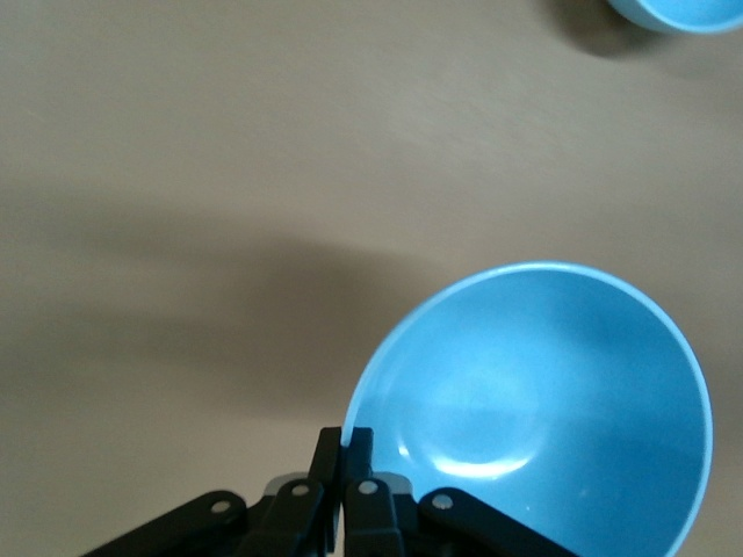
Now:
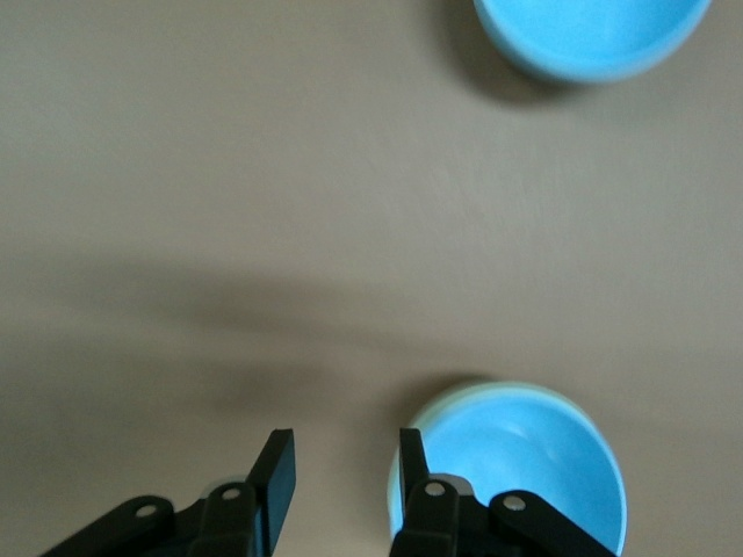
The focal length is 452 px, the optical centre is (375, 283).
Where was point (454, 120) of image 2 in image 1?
[551, 66]
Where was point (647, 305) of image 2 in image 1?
[696, 239]
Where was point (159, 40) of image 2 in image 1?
out of view
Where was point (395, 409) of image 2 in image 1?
hidden
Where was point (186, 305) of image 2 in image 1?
[299, 240]
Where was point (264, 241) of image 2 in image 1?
[373, 180]
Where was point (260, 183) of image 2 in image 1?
[371, 124]
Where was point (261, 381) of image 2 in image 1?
[365, 308]
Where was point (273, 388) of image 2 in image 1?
[375, 314]
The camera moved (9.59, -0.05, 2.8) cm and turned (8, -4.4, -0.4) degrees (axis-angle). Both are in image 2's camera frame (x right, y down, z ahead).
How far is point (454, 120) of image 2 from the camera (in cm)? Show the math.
Match in image 1: (551, 66)
Lens distortion: small
With the camera's turn undone = (551, 66) rotated by (-8, 4.4, 0.4) degrees = (583, 135)
Shift in x = 583 - 454 = 129 px
Pixels from centre = 583 - 375 = 208 px
Depth = (focal length * move right - pixels from centre * move ahead) / shift = (452 * 9.59 - 208 * 2.8) / 129 = (4334.68 - 582.4) / 129 = 3752.28 / 129 = 29.1 cm
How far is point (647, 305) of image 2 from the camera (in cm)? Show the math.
Match in image 1: (696, 239)
Lens distortion: small
With the camera's turn undone = (696, 239) rotated by (-8, 4.4, 0.4) degrees = (750, 304)
Shift in x = 750 - 647 = 103 px
Pixels from centre = 750 - 375 = 375 px
Depth = (focal length * move right - pixels from centre * move ahead) / shift = (452 * 9.59 - 375 * 2.8) / 103 = (4334.68 - 1050) / 103 = 3284.68 / 103 = 31.9 cm
